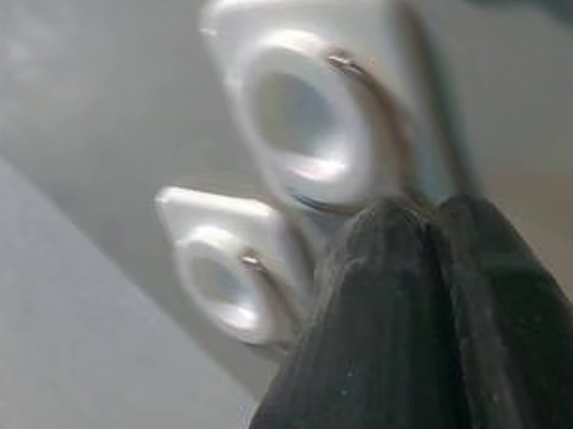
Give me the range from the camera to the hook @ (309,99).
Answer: 11.6 centimetres.
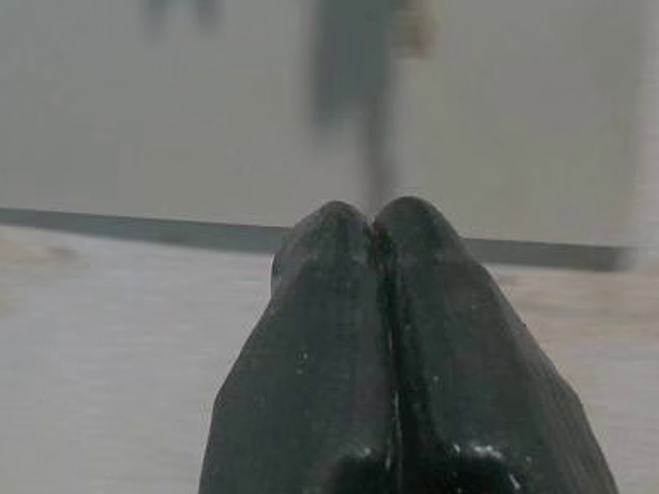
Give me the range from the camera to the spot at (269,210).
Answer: 21.4 centimetres.
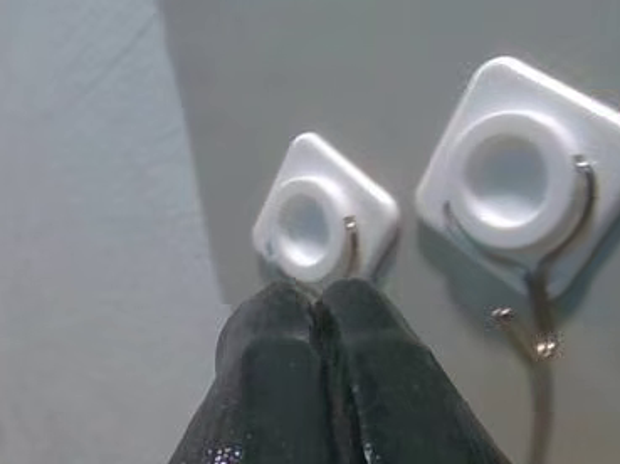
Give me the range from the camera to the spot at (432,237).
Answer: 16.0 centimetres.
